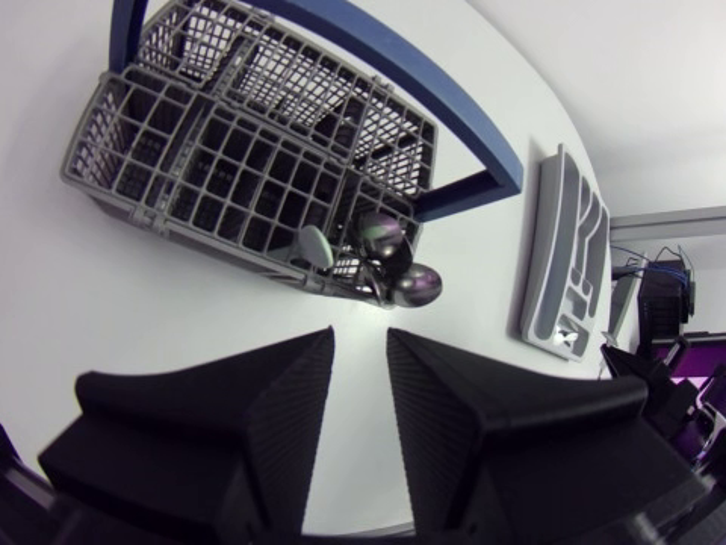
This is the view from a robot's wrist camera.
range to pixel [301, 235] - 18 centimeters
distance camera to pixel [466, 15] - 47 centimeters
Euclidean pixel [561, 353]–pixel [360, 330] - 43 centimeters
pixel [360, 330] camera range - 35 centimeters
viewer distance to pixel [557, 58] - 56 centimeters
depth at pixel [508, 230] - 49 centimeters
